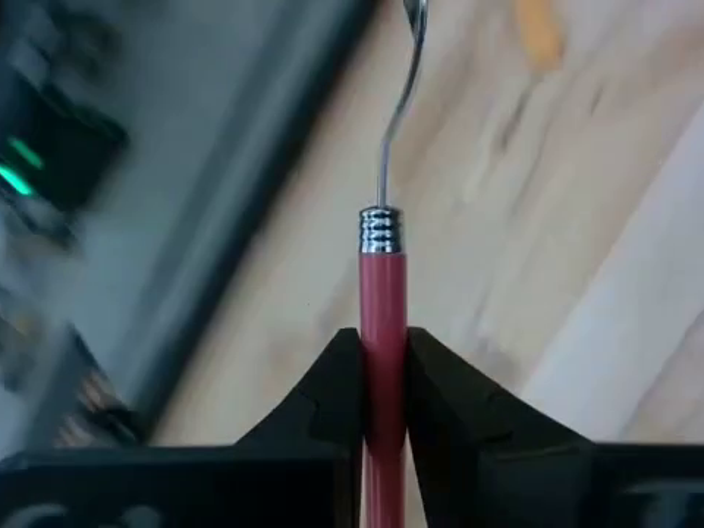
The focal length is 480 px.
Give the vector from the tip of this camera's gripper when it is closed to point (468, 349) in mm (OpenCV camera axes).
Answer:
(57, 27, 152)

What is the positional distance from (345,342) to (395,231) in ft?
0.083

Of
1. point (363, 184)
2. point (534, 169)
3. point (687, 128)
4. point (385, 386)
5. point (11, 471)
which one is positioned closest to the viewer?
point (11, 471)

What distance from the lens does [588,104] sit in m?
0.255

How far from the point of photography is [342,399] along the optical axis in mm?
71

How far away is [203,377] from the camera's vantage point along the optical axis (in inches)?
15.35

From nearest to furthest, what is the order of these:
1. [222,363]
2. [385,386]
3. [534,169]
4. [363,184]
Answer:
[385,386] < [534,169] < [363,184] < [222,363]

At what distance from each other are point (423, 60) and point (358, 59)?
0.194 feet

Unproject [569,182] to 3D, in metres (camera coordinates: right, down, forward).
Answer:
(0.114, -0.043, 0.252)

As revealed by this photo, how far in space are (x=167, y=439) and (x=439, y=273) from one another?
28.1 cm

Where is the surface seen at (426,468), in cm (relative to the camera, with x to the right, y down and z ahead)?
(1.3, 3.7, 8.6)

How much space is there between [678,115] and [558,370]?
0.134m

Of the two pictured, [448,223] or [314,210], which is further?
[314,210]

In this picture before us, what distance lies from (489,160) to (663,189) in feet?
0.295

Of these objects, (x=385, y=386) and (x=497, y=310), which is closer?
(x=385, y=386)

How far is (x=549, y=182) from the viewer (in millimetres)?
258

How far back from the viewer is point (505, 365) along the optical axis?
0.248 m

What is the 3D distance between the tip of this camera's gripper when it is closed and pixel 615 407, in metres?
0.160

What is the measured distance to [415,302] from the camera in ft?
0.945

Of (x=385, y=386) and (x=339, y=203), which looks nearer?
(x=385, y=386)

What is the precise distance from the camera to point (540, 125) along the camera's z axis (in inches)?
10.55

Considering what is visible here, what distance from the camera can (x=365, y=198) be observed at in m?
0.329

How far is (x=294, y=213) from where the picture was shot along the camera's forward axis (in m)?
0.368

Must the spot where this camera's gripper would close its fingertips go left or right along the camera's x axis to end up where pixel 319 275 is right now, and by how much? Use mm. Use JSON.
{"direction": "left", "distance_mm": 30}

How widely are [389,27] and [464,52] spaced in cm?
7.3

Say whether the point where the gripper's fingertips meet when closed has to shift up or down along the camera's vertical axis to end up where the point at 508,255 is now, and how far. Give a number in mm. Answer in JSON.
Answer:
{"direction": "up", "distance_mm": 25}

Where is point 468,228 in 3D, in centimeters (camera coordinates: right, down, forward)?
(6.8, -2.1, 27.9)
